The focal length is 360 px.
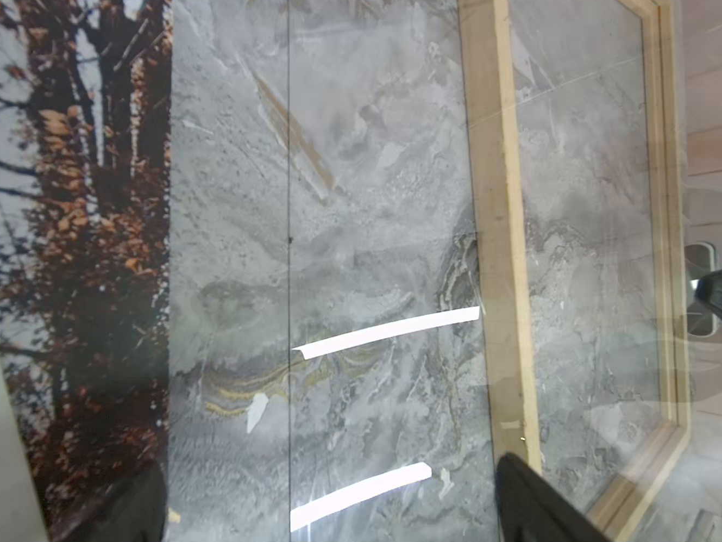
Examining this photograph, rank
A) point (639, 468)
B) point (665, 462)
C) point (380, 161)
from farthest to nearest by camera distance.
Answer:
point (665, 462)
point (639, 468)
point (380, 161)

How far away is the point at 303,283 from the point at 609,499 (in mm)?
351

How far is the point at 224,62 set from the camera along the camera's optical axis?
121 mm

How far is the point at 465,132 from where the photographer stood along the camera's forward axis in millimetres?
207

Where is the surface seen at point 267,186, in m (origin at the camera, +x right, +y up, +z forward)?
(-0.035, 0.029, 0.131)

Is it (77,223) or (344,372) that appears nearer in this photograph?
(77,223)

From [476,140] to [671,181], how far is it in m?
0.35

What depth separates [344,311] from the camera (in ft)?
0.50

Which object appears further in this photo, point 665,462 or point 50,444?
point 665,462

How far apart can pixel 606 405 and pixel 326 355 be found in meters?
0.30

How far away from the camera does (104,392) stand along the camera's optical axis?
0.311 ft

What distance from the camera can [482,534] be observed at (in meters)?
0.21

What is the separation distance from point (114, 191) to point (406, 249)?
0.12 meters

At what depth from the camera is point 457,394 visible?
20.0cm

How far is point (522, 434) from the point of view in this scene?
207mm

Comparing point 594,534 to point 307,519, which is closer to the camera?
point 594,534

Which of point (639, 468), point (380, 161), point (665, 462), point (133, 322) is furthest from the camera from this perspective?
point (665, 462)

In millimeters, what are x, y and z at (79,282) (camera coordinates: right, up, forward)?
(-75, -3, 91)

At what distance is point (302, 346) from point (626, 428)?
1.191 feet

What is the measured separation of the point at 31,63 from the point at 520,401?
0.777 ft

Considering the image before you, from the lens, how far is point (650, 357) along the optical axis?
1.331 ft

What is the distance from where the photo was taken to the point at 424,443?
0.18m

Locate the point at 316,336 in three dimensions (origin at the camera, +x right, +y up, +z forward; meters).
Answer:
(-0.018, -0.024, 0.144)
